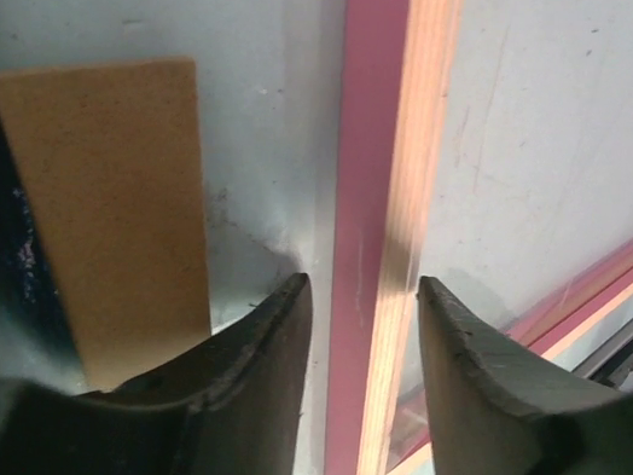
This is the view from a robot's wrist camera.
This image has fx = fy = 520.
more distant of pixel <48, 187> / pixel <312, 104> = Pixel <312, 104>
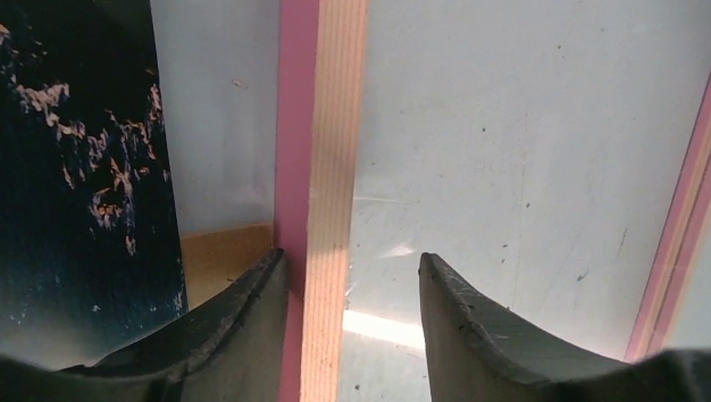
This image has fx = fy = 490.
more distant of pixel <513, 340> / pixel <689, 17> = Pixel <689, 17>
